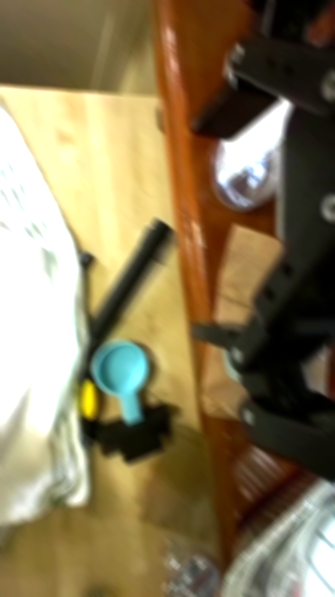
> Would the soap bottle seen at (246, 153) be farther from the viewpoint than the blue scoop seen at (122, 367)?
no
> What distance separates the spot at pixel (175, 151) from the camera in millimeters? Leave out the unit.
392
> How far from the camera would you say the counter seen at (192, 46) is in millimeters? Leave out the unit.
391
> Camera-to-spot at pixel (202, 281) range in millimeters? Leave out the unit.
378
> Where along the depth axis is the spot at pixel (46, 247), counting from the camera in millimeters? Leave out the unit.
460
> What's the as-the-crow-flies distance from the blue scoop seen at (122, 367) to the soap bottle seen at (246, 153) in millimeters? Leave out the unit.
317
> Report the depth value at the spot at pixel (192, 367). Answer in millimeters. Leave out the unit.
523
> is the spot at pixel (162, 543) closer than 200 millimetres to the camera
no
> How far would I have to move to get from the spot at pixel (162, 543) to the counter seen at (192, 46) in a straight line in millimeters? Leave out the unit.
653
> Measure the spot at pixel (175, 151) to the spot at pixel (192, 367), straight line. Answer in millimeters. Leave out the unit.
305
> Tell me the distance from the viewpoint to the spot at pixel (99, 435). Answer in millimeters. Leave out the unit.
456
